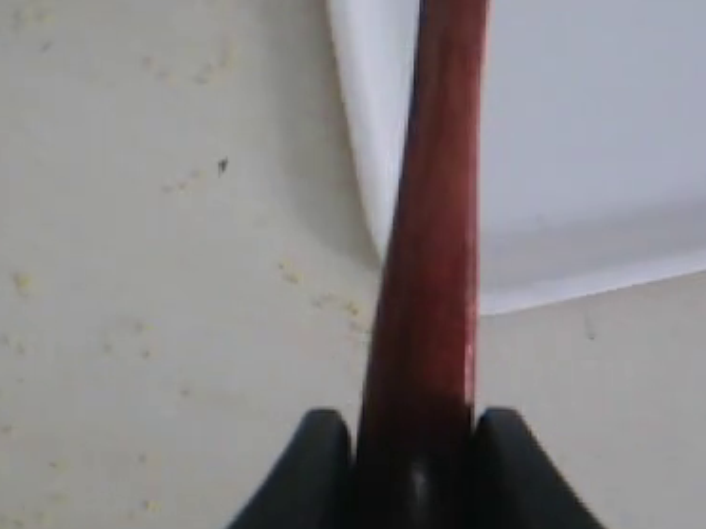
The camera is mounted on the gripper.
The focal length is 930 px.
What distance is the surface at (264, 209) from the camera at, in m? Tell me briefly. Close to 0.260 m.
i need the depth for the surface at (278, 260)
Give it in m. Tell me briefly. Estimated at 0.260 m.
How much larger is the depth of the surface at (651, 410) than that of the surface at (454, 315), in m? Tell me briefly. About 0.163 m.
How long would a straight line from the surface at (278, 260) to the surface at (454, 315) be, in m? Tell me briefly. Roughly 0.157 m.
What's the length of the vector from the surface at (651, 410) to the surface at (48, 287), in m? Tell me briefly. approx 0.171 m
